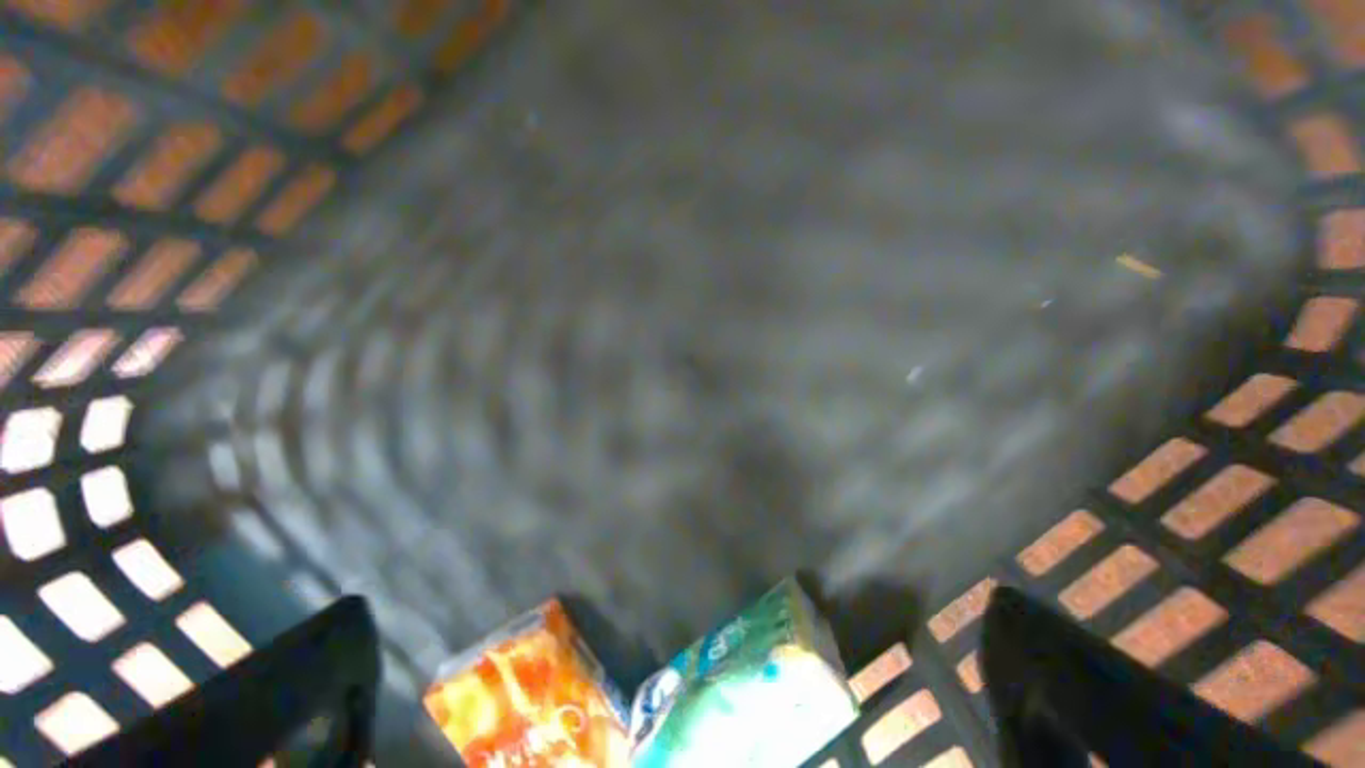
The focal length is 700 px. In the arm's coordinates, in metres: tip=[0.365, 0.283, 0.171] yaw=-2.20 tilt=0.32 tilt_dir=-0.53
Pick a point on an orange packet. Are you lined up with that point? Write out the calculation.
Orange packet: at (523, 702)
Spot straight below the gripper: (697, 427)
Gap right in the picture ≈ -0.057 m
Gap up in the picture ≈ -0.091 m
Picture right, in the arm's axes = (cos(yaw), sin(yaw)) = (cos(-2.20), sin(-2.20)) = (-0.589, -0.808)
Picture up, in the arm's axes = (-sin(yaw), cos(yaw)) = (0.808, -0.589)
Move = gap right × picture right + gap up × picture up = -0.057 × (-0.589, -0.808) + (-0.091) × (0.808, -0.589) = (-0.040, 0.100) m
Goal = tip + move = (0.365, 0.283) + (-0.040, 0.100) = (0.325, 0.383) m
Distance to move = √((-0.040)² + 0.100²) = 0.108 m
Lined up (within 0.02 m)? 0.108 ≥ 0.02, so no
